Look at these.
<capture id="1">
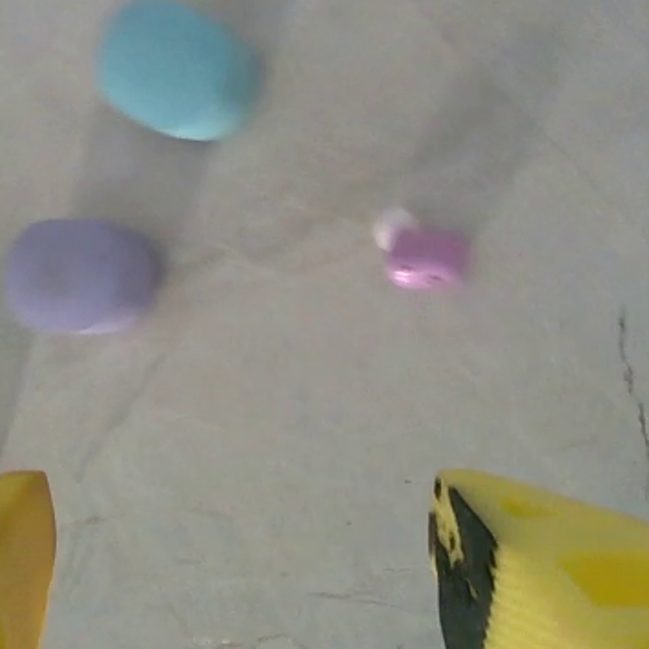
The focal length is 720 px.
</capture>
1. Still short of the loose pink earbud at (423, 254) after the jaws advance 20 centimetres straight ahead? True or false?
false
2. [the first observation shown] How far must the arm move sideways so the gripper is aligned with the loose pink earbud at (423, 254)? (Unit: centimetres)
5.0 to the right
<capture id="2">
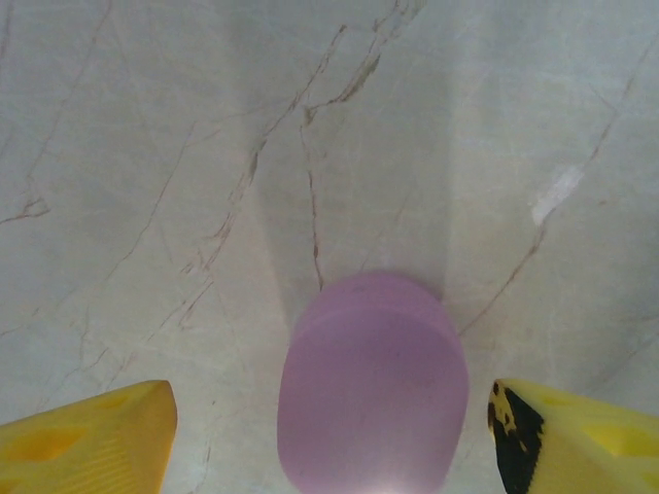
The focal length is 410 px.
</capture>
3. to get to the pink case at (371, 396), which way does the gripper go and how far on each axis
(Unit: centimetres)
0.8 to the right; 0.8 up; 0.7 back
